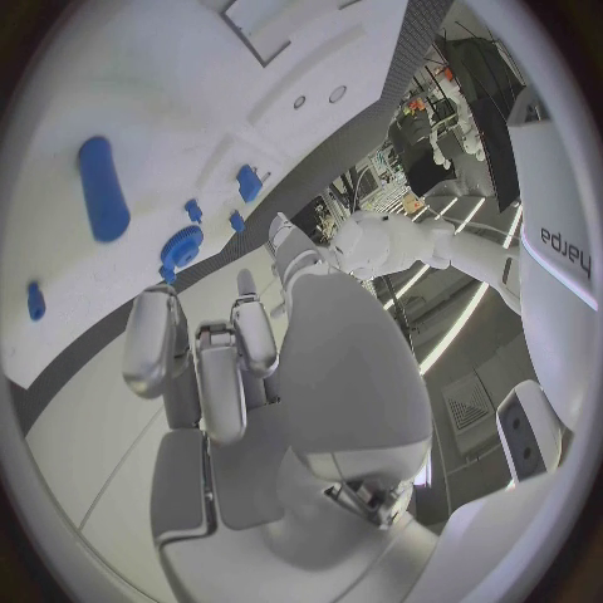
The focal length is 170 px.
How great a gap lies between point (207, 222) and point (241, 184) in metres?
0.089

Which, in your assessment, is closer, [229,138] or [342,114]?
[229,138]

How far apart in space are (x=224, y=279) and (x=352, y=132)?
1.087 metres

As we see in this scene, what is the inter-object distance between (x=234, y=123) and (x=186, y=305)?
3.391ft

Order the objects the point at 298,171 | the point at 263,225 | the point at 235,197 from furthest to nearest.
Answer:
the point at 263,225 > the point at 298,171 > the point at 235,197

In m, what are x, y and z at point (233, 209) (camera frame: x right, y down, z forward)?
(-0.098, -0.115, 0.239)

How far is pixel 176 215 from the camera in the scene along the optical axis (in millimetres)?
142

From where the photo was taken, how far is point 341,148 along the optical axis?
0.318 meters

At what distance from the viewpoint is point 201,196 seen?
0.152 meters

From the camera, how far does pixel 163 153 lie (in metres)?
0.076

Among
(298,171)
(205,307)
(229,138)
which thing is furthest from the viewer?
(205,307)

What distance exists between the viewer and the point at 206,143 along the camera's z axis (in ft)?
0.326

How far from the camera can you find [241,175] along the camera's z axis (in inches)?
6.13

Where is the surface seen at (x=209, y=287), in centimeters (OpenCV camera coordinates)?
(-58.4, -7.7, 105.2)

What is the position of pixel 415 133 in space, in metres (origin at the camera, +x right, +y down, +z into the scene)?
(1.322, -1.497, 1.257)

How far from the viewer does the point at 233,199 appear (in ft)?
0.692

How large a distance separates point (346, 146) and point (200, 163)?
13.63 inches

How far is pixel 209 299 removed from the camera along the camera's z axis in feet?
3.454

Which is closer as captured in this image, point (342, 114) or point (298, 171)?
point (342, 114)

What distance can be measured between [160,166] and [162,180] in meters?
0.013

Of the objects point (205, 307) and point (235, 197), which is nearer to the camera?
point (235, 197)

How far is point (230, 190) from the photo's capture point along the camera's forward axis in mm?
183

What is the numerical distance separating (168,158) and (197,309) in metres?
1.059
